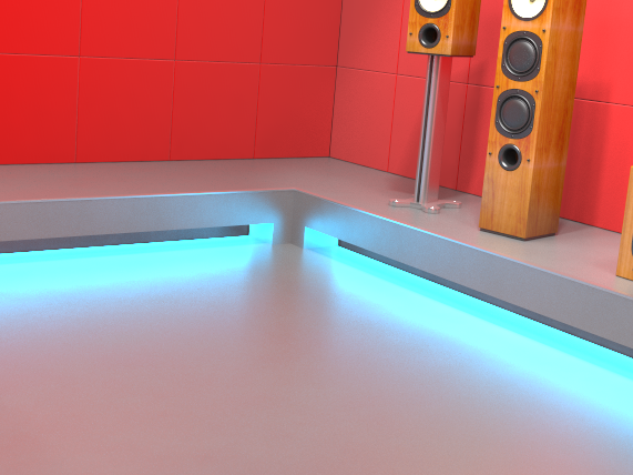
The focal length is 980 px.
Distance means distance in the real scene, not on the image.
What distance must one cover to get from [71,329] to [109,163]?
5.73 feet

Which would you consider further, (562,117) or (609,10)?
(609,10)

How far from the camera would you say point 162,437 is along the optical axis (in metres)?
2.33

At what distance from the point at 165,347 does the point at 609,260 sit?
158 centimetres

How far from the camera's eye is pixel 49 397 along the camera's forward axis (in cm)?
250

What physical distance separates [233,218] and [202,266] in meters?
0.39

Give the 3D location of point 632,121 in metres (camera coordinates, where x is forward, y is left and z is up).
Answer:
(3.88, -1.22, 0.45)

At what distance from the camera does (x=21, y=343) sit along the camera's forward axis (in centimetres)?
287

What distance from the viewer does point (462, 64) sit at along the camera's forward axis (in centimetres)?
458

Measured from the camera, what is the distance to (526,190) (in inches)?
143

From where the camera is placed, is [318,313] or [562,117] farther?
[562,117]

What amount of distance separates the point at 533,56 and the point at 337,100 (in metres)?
1.94

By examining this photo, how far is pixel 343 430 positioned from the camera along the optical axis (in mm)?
2479

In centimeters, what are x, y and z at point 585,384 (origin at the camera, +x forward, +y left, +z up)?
(296, -79, -43)

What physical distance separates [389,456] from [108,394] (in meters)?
0.75

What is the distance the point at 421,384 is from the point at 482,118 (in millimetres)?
1980

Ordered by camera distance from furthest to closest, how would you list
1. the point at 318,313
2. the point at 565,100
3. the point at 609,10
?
the point at 609,10, the point at 565,100, the point at 318,313

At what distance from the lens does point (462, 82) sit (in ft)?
15.1

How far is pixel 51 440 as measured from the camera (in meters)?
2.27

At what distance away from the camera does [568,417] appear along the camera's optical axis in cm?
270

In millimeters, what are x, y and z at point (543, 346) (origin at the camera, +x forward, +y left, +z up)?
(3280, -739, -354)

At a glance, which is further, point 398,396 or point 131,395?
point 398,396

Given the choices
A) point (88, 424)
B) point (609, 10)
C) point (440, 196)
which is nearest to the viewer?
point (88, 424)
